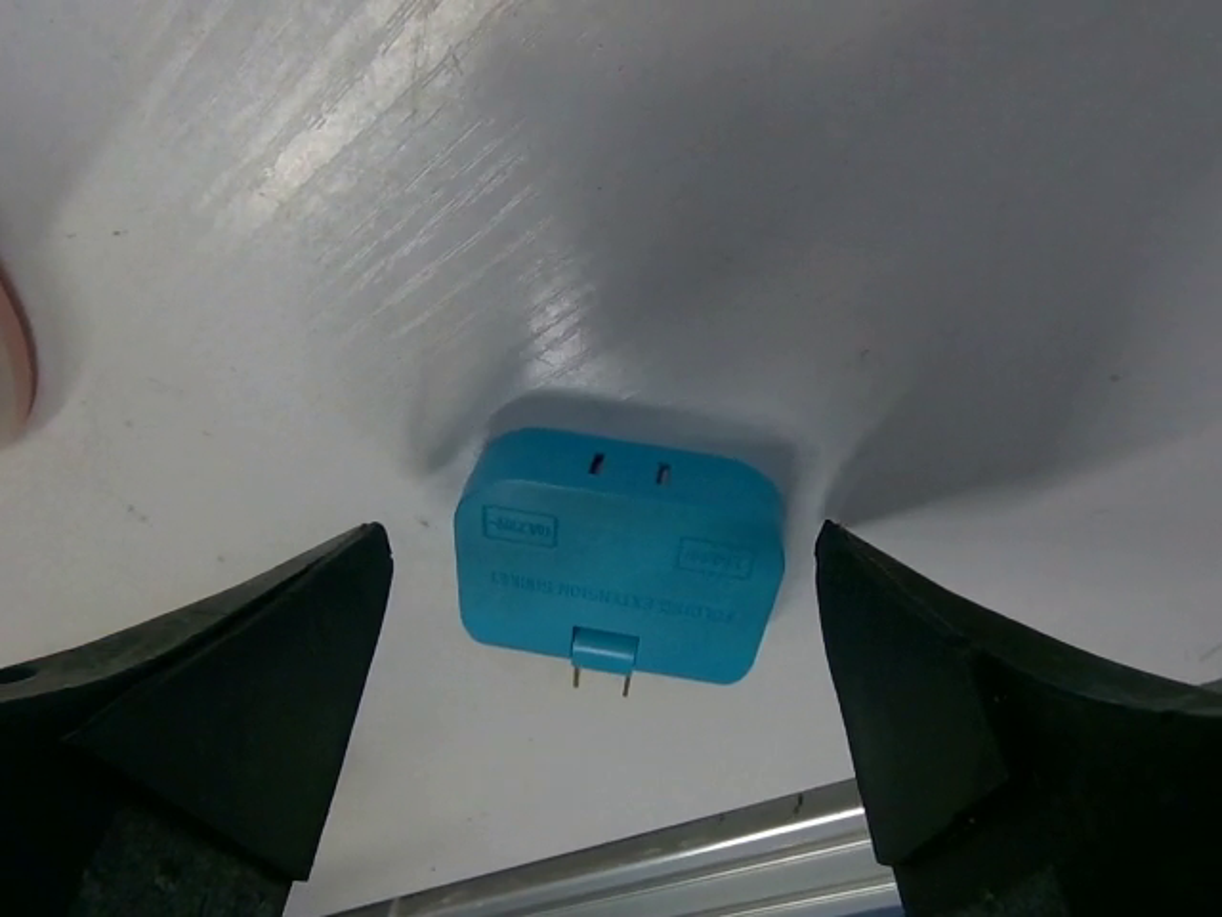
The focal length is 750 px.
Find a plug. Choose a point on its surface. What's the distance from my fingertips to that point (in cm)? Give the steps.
Where the fingertips would meet: at (599, 548), depth ≈ 14.9 cm
Plug: at (621, 558), depth ≈ 14.4 cm
Ahead = object depth − fingertip depth = 14.4 − 14.9 = -0.5 cm
Right of the fingertips ≈ 0.4 cm
Down from the fingertips ≈ 0.1 cm
Distance = √(ahead² + right² + down²) = √((-0.5)² + 0.4² + 0.1²) = 0.6 cm
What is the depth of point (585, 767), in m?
0.226
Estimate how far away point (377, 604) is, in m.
0.143
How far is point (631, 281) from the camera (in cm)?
12.7
